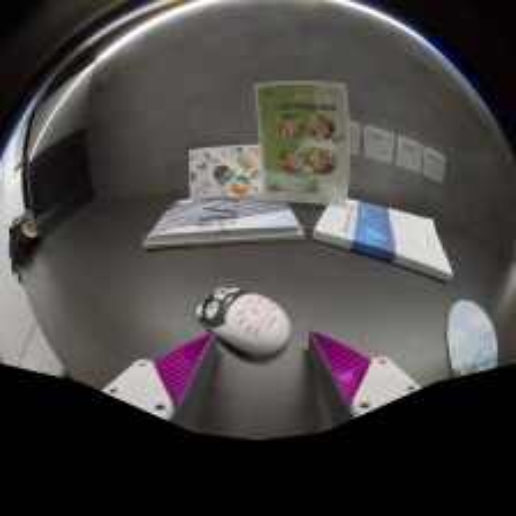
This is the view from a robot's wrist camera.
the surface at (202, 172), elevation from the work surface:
8 centimetres
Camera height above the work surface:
19 centimetres
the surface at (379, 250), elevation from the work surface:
2 centimetres
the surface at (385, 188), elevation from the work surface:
7 centimetres
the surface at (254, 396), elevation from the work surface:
0 centimetres
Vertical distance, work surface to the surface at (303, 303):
0 centimetres
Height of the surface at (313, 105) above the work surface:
26 centimetres
